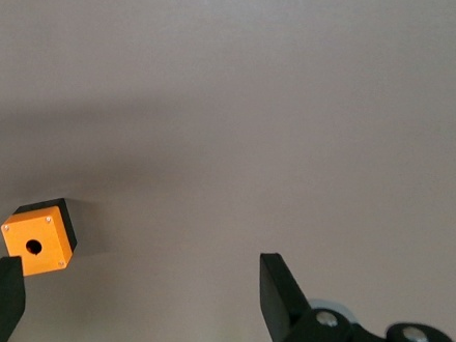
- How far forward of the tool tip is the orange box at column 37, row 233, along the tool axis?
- 364mm
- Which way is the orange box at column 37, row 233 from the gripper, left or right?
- left
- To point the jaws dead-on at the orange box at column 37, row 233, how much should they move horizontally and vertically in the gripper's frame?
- left by 162mm, then down by 143mm
